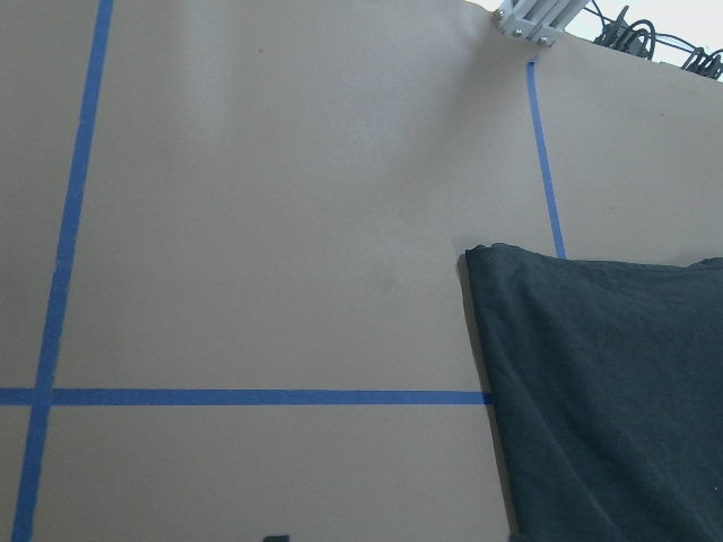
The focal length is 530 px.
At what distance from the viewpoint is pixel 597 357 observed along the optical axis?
17.41 inches

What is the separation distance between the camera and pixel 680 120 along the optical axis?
0.617 meters

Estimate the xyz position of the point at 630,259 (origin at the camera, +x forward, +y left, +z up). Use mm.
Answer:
(511, -262, 15)

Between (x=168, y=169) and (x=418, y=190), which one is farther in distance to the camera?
(x=418, y=190)

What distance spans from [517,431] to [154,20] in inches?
16.81

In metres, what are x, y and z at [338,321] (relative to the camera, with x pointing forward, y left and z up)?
(0.386, 0.017, -0.035)

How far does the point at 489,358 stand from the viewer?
41.2 centimetres

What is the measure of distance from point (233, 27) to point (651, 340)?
45.9 cm

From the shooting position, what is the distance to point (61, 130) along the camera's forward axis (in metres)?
0.361

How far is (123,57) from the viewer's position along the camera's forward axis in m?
0.395

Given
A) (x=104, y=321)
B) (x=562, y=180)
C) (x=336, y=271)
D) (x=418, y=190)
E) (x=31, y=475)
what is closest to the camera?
(x=31, y=475)

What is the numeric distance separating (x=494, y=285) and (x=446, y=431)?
0.125 metres

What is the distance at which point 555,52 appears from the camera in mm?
576

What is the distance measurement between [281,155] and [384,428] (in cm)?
22.2

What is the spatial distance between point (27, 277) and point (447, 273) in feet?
0.977

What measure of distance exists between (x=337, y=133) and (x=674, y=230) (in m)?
0.371

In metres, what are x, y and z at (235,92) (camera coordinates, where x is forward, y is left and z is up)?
(0.419, 0.101, 0.145)

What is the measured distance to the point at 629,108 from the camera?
1.932 feet

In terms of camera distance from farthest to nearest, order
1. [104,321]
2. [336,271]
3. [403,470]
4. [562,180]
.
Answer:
[562,180]
[336,271]
[403,470]
[104,321]

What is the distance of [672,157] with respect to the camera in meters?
0.588

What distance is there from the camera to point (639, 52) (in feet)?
2.403

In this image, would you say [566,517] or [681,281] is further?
[681,281]

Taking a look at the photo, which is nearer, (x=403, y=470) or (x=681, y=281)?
(x=403, y=470)
